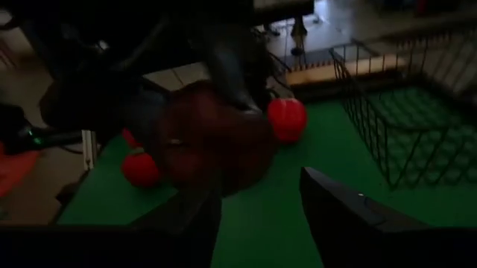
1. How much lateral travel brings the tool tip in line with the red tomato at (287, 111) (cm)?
7.1 cm to the right.
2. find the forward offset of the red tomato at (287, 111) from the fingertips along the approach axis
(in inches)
About 12.4 in, forward only.
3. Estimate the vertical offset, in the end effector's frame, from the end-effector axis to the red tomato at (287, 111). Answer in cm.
Go 5.4 cm down.
